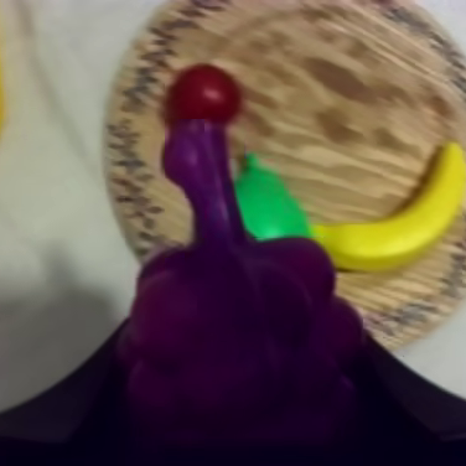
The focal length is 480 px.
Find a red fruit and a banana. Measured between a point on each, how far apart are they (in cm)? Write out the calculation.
Red fruit: pixel (205, 94), depth ≈ 30.4 cm
Banana: pixel (376, 247), depth ≈ 31.9 cm
Difference in the image plane ≈ 15.4 cm
Depth difference = 31.9 − 30.4 = 1.5 cm
Distance = √(difference in the image plane² + depth difference²) = √(15.4² + 1.5²) = 15.5 cm
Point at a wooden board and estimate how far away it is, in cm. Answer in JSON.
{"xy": [358, 78], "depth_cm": 36.6}
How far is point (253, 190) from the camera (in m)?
0.294
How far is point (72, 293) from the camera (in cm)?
32.7
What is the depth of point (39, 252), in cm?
32.6
